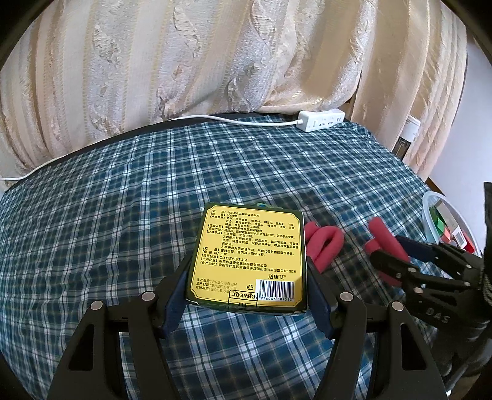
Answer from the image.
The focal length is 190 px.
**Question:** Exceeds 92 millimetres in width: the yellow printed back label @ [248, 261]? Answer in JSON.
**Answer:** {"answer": false}

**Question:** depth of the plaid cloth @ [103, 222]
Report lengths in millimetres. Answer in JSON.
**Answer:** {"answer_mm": 190}

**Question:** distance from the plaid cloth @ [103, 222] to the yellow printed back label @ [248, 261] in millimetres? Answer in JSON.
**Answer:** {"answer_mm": 204}

